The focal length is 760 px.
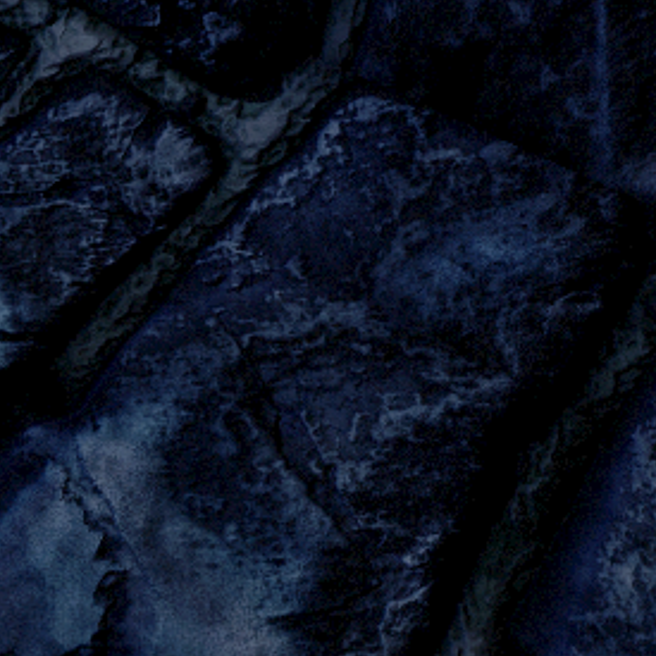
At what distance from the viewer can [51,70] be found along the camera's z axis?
4.58 feet

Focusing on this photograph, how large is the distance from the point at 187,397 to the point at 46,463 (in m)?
0.20

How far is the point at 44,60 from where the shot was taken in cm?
141

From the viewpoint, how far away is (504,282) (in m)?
1.15

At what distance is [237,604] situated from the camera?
825 mm

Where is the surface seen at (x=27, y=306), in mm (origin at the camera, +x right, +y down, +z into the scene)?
(-430, -22, 1094)

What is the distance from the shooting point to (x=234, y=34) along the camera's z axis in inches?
54.1

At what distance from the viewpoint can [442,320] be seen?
114 centimetres

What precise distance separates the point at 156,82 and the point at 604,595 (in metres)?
1.05

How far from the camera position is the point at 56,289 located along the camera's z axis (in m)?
1.12

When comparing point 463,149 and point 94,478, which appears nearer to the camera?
point 94,478

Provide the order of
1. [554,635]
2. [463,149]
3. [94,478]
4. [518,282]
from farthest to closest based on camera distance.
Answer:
1. [463,149]
2. [518,282]
3. [94,478]
4. [554,635]

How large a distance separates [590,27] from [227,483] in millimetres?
769

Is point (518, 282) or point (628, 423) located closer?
point (628, 423)

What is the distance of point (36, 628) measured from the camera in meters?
0.78

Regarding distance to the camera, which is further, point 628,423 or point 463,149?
point 463,149

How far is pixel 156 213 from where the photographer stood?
4.08 ft

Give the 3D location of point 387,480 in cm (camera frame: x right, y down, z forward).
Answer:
(7, 20, 96)

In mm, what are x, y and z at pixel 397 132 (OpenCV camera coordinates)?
(99, -276, 1266)

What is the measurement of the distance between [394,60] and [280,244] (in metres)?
0.32

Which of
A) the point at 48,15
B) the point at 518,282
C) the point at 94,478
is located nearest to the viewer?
the point at 94,478

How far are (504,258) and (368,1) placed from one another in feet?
1.44
